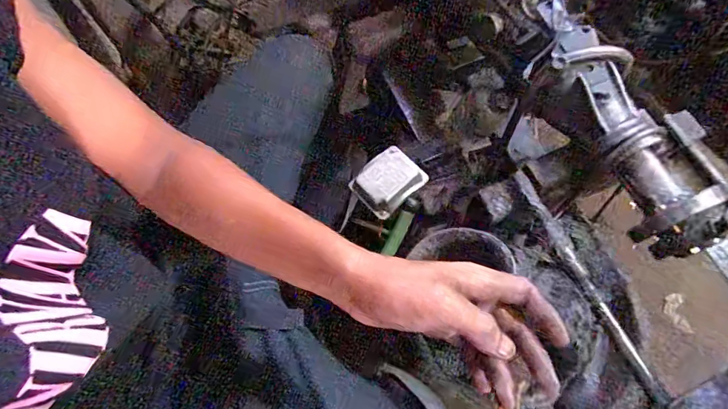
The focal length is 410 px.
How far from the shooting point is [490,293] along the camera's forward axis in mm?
290

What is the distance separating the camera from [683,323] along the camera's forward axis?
1074mm

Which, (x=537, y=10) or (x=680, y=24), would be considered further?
(x=680, y=24)

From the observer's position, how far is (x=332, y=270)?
294 mm

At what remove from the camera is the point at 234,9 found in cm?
151.7

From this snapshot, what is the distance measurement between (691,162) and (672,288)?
78.7cm

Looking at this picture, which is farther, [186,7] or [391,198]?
[186,7]

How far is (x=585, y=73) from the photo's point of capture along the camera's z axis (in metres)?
0.445

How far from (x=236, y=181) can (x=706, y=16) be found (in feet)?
5.180

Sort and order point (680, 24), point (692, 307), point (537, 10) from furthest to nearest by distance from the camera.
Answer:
1. point (680, 24)
2. point (692, 307)
3. point (537, 10)

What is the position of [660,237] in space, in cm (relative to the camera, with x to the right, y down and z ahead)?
(29.4, 3.3, 41.1)

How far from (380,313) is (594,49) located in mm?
380

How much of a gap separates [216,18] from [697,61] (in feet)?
5.277

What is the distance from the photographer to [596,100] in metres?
0.442

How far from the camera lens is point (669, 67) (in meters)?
1.354

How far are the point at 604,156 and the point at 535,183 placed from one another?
7.4 cm

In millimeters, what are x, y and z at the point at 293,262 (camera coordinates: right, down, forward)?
(-54, 45, 317)

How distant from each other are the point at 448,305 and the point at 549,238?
25.6 cm

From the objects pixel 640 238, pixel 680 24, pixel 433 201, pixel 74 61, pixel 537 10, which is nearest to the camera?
pixel 74 61

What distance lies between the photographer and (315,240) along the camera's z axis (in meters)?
0.311

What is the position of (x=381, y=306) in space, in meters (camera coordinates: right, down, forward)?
(0.011, 0.066, 0.268)

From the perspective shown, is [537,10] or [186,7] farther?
[186,7]

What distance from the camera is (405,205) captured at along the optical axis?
1.782ft
